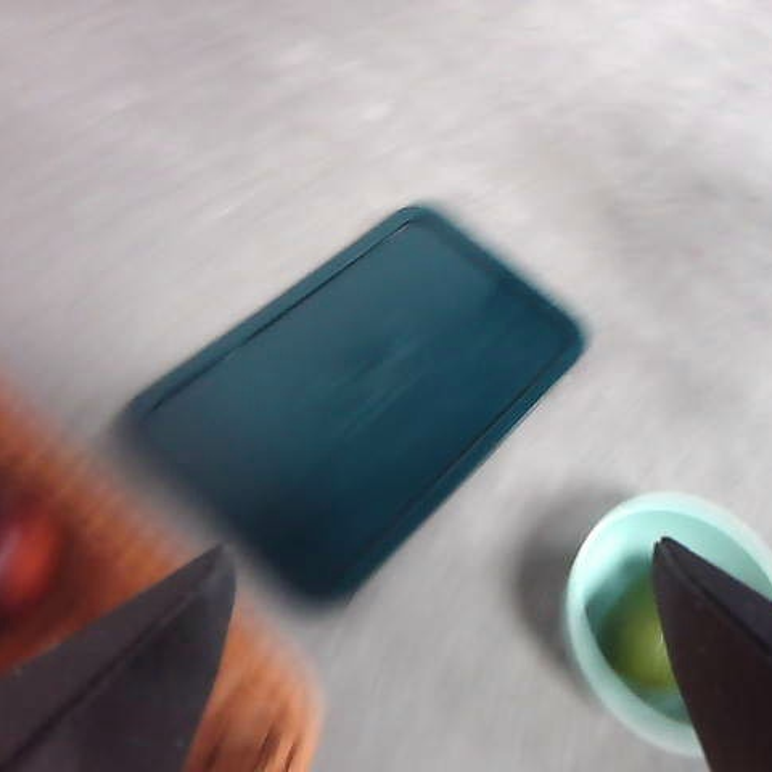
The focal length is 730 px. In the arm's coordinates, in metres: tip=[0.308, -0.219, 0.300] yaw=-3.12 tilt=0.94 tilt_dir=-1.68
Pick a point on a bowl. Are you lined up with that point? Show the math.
Bowl: pixel (603, 563)
Spot straight below the gripper: (358, 754)
Gap right in the picture ~ 0.130 m
Gap up in the picture ~ 0.094 m
Picture right, in the arm's axes = (cos(yaw), sin(yaw)) = (cos(-3.12), sin(-3.12)) = (-1.000, -0.022)
Picture up, in the arm's axes = (-sin(yaw), cos(yaw)) = (0.022, -1.000)
Move = gap right * picture right + gap up * picture up = 0.130 * (-1.000, -0.022) + 0.094 * (0.022, -1.000) = (-0.128, -0.097) m
New position = tip + move = (0.308, -0.219) + (-0.128, -0.097) = (0.180, -0.316) m
Length of the move = sqrt((-0.128)**2 + (-0.097)**2) = 0.161 m
Lined up (within 0.02 m)? 0.161 >= 0.02, so no
